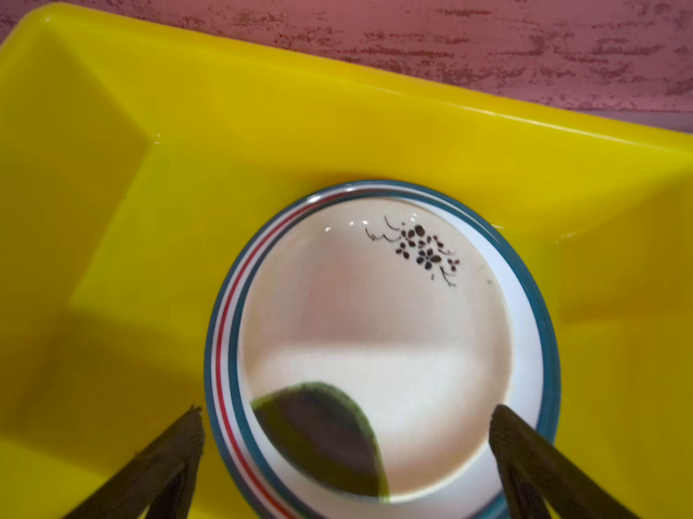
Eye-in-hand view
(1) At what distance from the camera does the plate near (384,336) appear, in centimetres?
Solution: 18.4 centimetres.
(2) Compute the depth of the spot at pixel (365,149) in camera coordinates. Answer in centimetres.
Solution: 18.6 centimetres.
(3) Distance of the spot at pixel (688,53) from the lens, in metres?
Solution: 0.223 metres.
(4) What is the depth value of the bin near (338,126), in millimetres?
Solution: 175 millimetres.
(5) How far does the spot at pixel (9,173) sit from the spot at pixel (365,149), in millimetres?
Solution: 198 millimetres.
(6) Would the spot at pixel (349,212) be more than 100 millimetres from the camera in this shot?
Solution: Yes.
